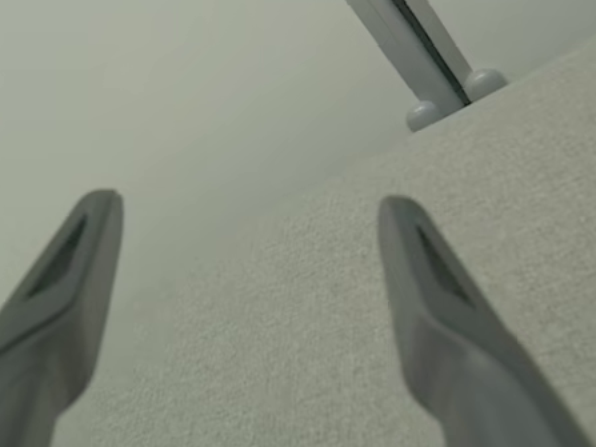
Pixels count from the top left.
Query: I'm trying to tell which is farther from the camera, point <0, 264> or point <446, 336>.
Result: point <0, 264>
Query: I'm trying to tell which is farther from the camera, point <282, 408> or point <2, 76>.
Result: point <2, 76>
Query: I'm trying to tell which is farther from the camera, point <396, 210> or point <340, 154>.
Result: point <340, 154>
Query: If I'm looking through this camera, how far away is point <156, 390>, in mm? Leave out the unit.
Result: 370
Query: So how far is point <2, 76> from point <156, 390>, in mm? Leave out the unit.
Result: 523
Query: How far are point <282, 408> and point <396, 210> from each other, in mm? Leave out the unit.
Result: 211
